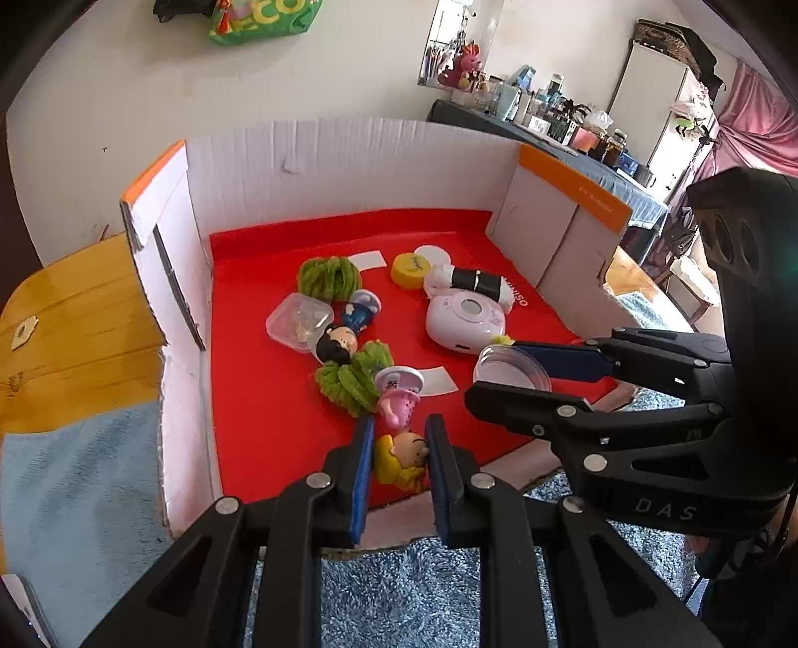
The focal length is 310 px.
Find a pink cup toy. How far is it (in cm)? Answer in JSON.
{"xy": [400, 386], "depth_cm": 12.5}
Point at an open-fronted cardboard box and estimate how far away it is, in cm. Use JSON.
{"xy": [549, 224], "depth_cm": 22.2}
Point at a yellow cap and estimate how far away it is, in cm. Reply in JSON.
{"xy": [408, 270], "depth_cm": 21.6}
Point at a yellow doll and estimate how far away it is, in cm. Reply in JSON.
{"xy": [400, 457], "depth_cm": 9.9}
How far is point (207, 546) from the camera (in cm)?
5.0
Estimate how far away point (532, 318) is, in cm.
22.1
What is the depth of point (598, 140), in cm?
97.9
